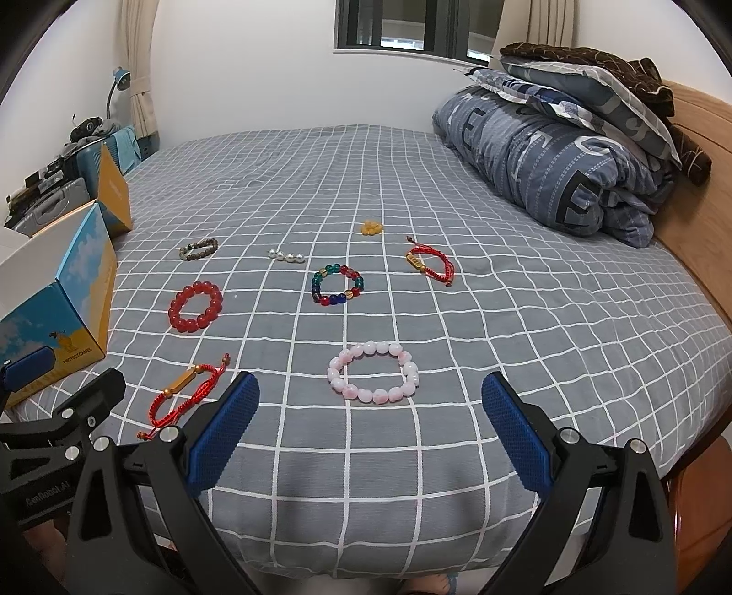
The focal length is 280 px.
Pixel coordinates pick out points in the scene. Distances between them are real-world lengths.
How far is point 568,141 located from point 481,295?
0.423 m

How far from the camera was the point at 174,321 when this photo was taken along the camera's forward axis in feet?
0.821

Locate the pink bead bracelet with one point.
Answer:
(373, 372)

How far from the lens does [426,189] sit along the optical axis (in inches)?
25.78

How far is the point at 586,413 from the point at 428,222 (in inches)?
15.23

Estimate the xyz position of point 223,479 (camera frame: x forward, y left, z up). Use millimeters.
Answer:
(142, 103, -123)

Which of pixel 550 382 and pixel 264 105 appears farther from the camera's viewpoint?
pixel 264 105

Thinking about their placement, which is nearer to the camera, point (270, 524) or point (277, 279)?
point (270, 524)

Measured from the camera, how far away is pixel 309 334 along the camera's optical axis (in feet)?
0.860

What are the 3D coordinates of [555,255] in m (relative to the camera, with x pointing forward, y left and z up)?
(0.394, -0.300, 0.071)

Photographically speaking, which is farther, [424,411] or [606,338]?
[606,338]

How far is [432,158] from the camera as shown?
0.884 metres

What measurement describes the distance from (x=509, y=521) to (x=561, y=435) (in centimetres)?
13.2

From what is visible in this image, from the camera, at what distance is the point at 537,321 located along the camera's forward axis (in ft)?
0.927

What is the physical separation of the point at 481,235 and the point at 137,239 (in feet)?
2.109

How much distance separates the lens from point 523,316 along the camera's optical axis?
0.289m

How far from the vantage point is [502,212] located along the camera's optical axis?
568 mm

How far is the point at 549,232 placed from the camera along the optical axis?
0.484 m
